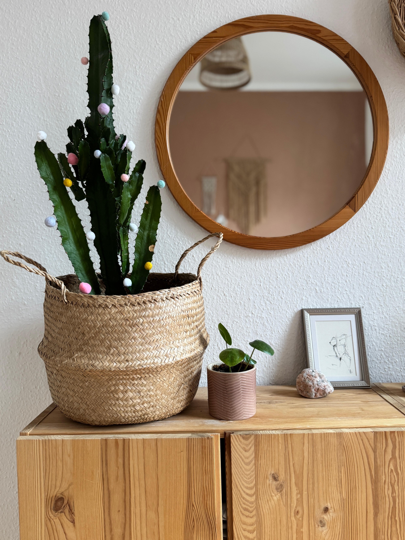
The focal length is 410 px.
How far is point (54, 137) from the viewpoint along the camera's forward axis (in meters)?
1.08

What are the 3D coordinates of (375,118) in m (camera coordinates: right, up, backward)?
(0.46, 0.40, -1.08)

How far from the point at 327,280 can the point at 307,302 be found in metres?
0.08

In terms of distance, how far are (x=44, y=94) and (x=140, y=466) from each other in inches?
37.3

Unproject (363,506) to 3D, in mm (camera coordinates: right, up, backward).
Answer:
(317, -465, -796)

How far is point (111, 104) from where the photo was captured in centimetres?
88

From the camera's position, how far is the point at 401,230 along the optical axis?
1116 millimetres

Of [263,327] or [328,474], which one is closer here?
[328,474]

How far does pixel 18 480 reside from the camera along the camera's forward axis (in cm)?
79

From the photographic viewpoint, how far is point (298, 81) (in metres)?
1.08

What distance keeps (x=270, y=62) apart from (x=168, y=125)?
0.32 m

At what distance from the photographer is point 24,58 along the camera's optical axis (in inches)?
42.5

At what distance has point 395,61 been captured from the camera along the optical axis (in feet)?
3.55

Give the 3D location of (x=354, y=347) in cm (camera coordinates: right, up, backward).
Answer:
(40, -21, -108)

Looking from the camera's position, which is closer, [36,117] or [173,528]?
[173,528]

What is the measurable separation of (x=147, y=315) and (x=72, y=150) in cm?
40

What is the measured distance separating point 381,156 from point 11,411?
3.99ft

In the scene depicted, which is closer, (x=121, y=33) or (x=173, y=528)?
(x=173, y=528)

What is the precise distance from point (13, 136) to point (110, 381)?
0.73 meters

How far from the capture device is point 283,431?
0.80m

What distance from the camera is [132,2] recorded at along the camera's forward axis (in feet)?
3.51
